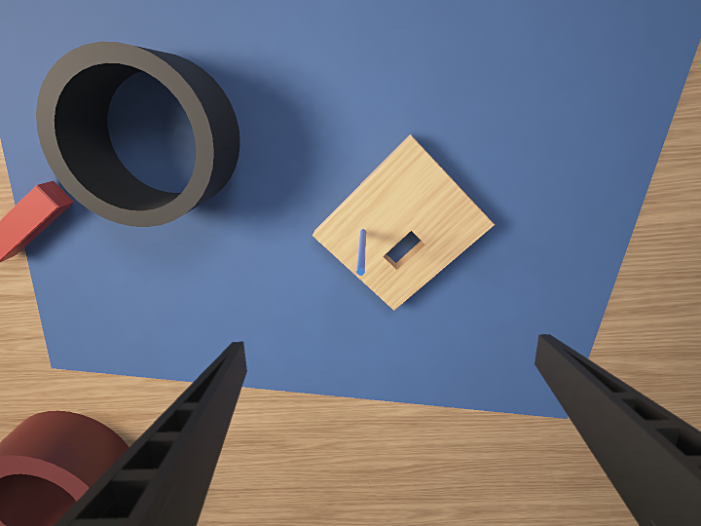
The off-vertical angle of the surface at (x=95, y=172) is 0 deg.
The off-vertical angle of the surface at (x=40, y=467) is 90 deg.
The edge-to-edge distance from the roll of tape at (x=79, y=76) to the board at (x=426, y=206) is 0.065 metres.
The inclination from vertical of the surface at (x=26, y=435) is 0 deg.
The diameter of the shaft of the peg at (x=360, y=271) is 0.004 metres.
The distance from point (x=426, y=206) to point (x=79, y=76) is 0.204 metres.
